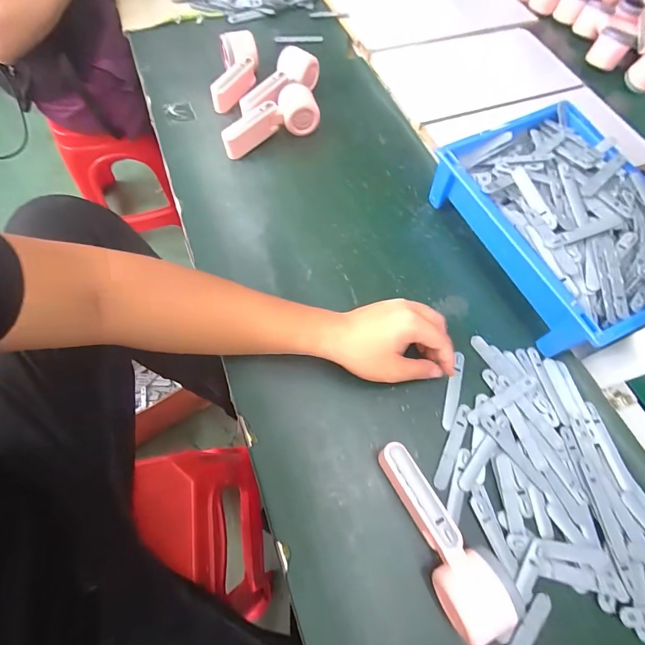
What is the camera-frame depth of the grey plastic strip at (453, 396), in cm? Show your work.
Edges: (459, 352), (447, 431)
Real span across the view ≈ 9.4 cm
Apparent span = sqrt((459 - 447)^2 + (431 - 352)^2) = 80 px
Focal length ≈ 360 px
Depth = focal length * real span / apparent span = 360 * 9.4 / 80 = 42.3 cm
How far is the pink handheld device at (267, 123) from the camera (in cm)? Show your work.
Edges: (221, 137), (317, 104)
Real span across the view ≈ 16.2 cm
Apparent span = sqrt((317 - 221)^2 + (137 - 104)^2) = 102 px
Depth = focal length * real span / apparent span = 360 * 16.2 / 102 = 57.2 cm
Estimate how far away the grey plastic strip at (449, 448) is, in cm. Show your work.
Edges: (466, 405), (438, 491)
Real span across the view ≈ 9.7 cm
Apparent span = sqrt((466 - 438)^2 + (491 - 405)^2) = 90 px
Depth = focal length * real span / apparent span = 360 * 9.7 / 90 = 38.8 cm
